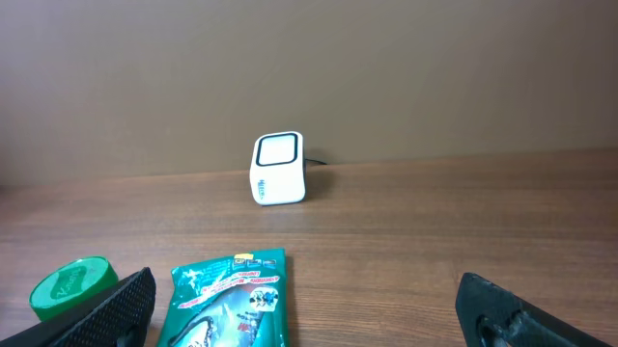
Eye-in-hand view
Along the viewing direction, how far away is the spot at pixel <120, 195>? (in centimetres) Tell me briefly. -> 67.1 centimetres.
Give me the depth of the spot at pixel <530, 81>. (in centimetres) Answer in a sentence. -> I'd say 50.5 centimetres.
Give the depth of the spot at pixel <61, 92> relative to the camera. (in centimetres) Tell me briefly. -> Looks like 68.7 centimetres.
